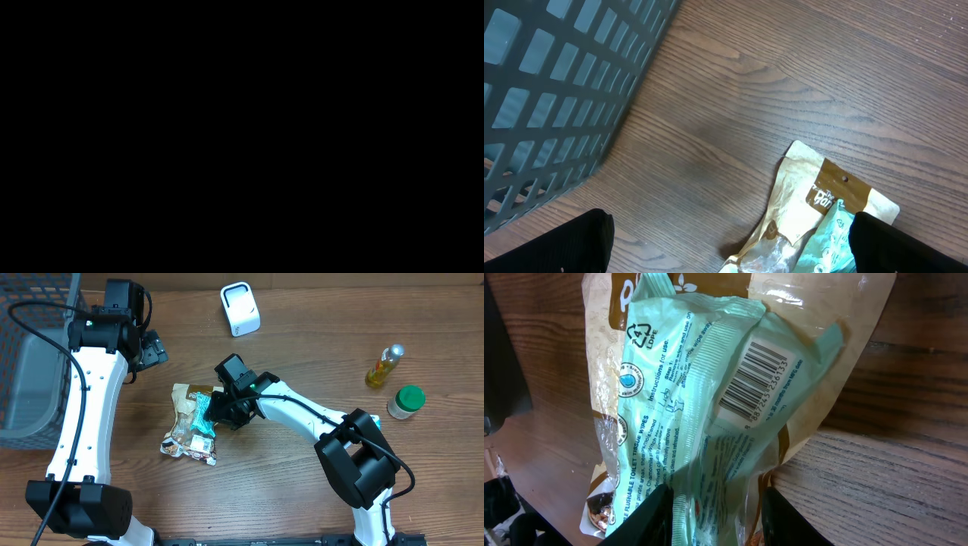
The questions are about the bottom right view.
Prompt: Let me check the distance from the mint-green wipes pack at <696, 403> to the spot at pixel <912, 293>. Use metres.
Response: 0.078

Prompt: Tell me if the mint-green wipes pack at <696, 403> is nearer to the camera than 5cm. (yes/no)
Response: No.

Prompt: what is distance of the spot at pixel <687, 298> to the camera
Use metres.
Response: 0.093

